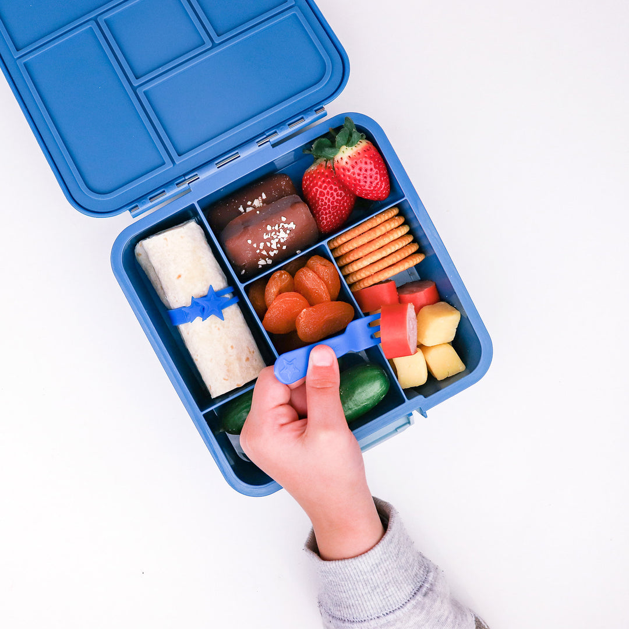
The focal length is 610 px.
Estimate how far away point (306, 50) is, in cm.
36.6
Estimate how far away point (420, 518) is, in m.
0.444
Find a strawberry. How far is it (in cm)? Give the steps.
Position in the image: (355, 162)
Opposite edges: (330, 130), (386, 197)
Span in pixels = √((386 - 330)² + (197 - 130)²) = 87 px
Real span ≈ 5.4 cm
Depth = focal length × real span / span in pixels = 610 × 5.4 / 87 = 37.9 cm
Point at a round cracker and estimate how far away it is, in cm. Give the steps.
Position in the image: (388, 272)
Opposite edges: (350, 289), (424, 255)
Span in pixels = √((424 - 350)² + (289 - 255)²) = 81 px
Real span ≈ 5.2 cm
Depth = focal length × real span / span in pixels = 610 × 5.2 / 81 = 39.2 cm
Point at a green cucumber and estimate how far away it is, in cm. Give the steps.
Position in the image: (350, 392)
Opposite edges: (219, 418), (389, 383)
Span in pixels = √((389 - 219)² + (418 - 383)²) = 174 px
Real span ≈ 10.7 cm
Depth = focal length × real span / span in pixels = 610 × 10.7 / 174 = 37.5 cm
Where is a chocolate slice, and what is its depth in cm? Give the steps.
Position in the image: (269, 235)
Opposite edges: (228, 256), (311, 214)
Span in pixels = √((311 - 228)² + (256 - 214)²) = 93 px
Real span ≈ 5.8 cm
Depth = focal length × real span / span in pixels = 610 × 5.8 / 93 = 38.0 cm
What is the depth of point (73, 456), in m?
0.432
